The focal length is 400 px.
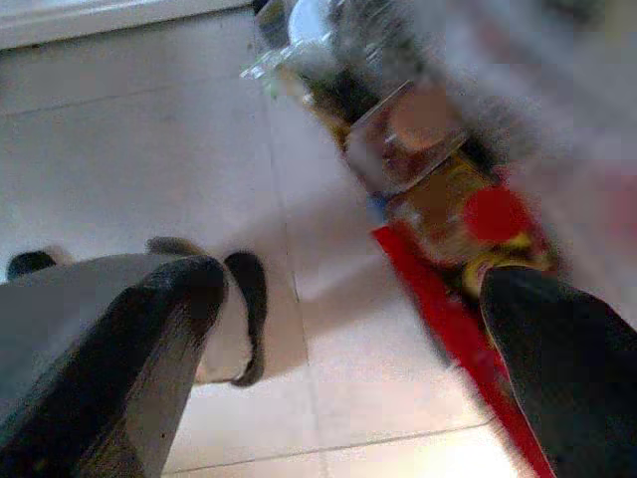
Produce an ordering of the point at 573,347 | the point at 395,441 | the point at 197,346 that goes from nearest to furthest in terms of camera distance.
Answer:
the point at 573,347, the point at 197,346, the point at 395,441

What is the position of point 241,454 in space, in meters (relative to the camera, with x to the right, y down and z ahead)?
(-0.120, 0.341, 0.617)

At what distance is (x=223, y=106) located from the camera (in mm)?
618

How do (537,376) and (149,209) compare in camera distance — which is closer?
(537,376)

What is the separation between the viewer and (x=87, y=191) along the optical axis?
61.6 centimetres

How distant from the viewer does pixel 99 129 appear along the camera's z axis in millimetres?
615

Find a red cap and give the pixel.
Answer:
(495, 215)

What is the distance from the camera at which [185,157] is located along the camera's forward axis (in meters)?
0.62

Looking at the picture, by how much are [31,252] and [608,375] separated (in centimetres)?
73.2

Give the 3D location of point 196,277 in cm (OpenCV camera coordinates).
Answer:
(-2.7, 1.0, 8.8)

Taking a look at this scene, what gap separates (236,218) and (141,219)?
0.15 metres

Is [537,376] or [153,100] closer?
[537,376]

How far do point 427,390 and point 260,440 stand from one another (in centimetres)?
26.8

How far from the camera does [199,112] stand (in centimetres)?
61.8

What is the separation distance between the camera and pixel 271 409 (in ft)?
2.03

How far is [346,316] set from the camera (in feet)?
2.04

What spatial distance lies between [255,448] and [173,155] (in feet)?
1.54

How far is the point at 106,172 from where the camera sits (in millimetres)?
617
